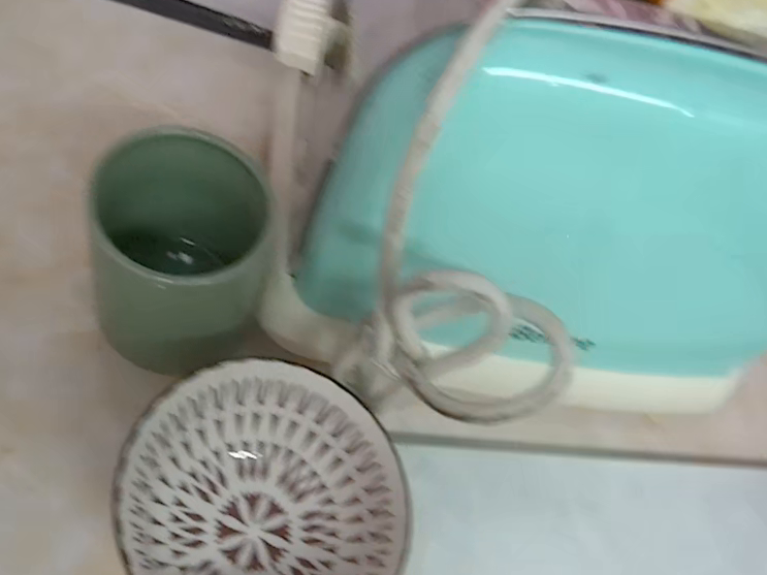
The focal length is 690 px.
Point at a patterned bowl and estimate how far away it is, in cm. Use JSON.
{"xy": [260, 511], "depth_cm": 30.0}
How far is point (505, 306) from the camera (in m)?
0.236
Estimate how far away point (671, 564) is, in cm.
34.3
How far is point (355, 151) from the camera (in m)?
0.258
